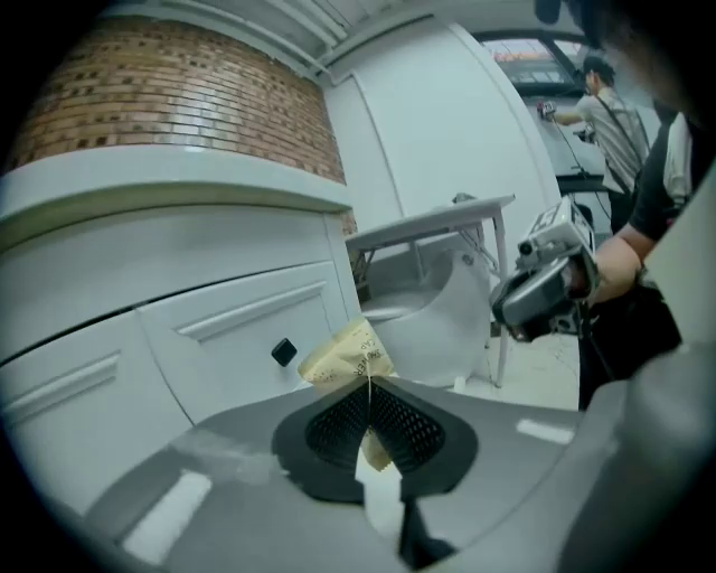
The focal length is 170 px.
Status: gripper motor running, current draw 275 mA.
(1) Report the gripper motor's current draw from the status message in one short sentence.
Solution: The gripper motor is drawing 275 mA.
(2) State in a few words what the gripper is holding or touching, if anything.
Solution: A pale yellow packet
(3) between the point at x=274, y=155 and the point at x=305, y=241 which is further from camera
Solution: the point at x=274, y=155
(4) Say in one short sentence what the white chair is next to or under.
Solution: The white chair is tucked under the white table.
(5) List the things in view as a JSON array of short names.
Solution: ["yellow packet", "black gripper fingers", "white cabinet", "black square knob", "brick wall", "white table", "white chair", "handheld device", "person in a black cap", "person's arm"]
